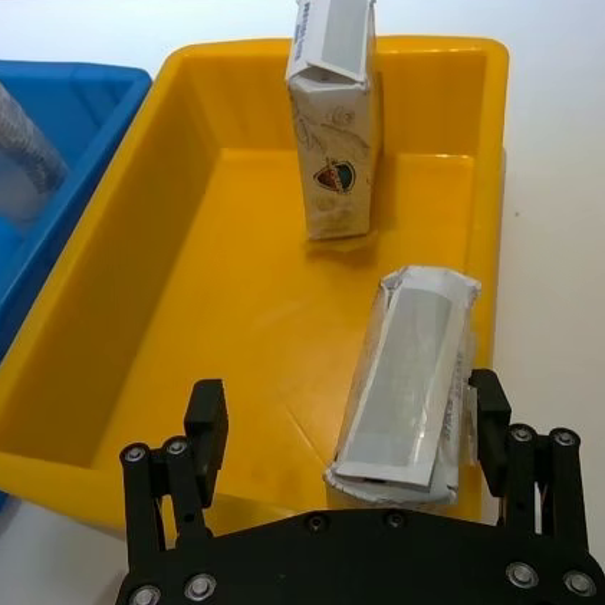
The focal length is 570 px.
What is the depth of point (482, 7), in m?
0.400
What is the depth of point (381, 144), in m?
0.315
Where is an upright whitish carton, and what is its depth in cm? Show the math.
Location: (332, 124)
Opposite edges: (292, 113), (378, 108)
Size in the image = sqrt((378 - 292)**2 + (113 - 108)**2) = 86 px
Real size ~ 3.8 cm
Depth = focal length * real size / size in the image = 570 * 3.8 / 86 = 25.2 cm
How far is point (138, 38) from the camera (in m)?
0.440
